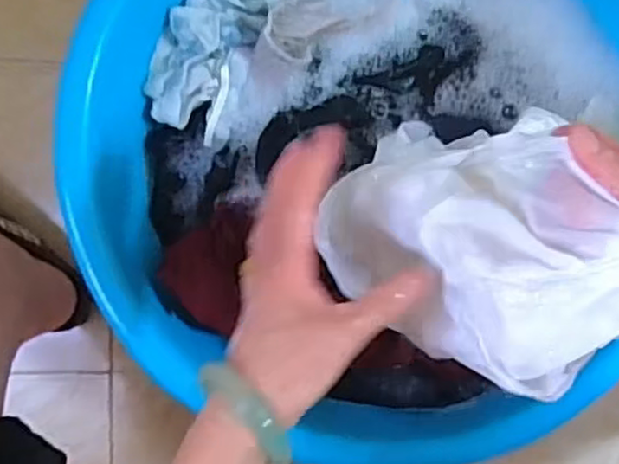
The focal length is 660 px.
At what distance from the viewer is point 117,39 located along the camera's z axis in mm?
557

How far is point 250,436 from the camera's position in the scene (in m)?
0.34

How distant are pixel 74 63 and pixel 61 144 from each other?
0.193 ft

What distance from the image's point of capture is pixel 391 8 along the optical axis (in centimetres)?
56.8

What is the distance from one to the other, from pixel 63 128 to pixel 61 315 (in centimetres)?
20.6

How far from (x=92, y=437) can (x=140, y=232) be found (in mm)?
248

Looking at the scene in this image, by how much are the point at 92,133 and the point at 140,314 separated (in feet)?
0.46

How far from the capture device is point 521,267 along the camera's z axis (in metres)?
0.32

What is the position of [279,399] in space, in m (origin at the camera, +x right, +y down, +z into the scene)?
(-0.012, 0.083, 0.343)

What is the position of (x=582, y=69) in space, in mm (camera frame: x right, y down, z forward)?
(240, -145, 550)

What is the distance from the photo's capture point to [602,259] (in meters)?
0.29

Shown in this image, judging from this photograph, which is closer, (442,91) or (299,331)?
(299,331)

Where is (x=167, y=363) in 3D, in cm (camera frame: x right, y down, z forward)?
(-10.2, 10.2, 55.4)

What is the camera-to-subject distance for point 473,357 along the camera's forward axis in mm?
391

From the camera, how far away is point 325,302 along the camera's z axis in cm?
36.4

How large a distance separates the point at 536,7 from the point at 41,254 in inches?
19.56

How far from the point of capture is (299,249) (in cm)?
38.1

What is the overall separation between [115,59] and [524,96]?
328 mm

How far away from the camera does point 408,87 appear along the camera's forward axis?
58.3 cm

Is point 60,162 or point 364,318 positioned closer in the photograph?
point 364,318

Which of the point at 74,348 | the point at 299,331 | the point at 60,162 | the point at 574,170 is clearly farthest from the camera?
the point at 74,348

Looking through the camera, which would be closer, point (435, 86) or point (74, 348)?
point (435, 86)

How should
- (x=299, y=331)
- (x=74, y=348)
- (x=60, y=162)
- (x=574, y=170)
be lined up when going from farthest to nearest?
1. (x=74, y=348)
2. (x=60, y=162)
3. (x=299, y=331)
4. (x=574, y=170)
